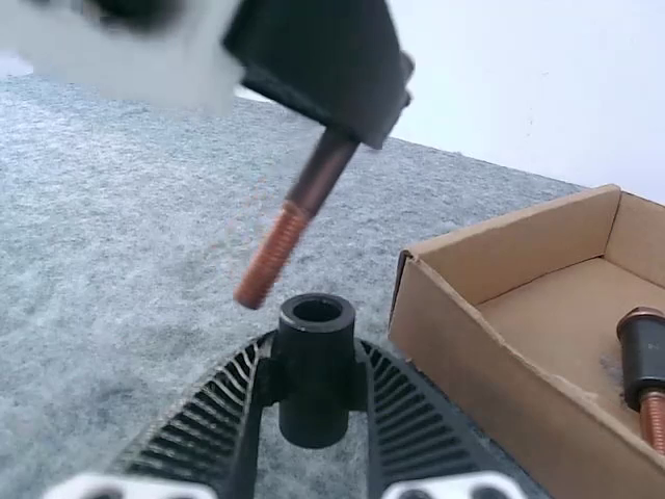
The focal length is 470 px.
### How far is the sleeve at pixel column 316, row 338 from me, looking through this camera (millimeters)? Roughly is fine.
106

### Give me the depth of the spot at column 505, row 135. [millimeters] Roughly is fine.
385

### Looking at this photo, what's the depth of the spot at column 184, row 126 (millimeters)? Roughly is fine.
420

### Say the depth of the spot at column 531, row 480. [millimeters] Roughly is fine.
139

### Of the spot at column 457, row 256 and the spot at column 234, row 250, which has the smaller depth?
spot at column 457, row 256

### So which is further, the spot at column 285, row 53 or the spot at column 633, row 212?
spot at column 633, row 212

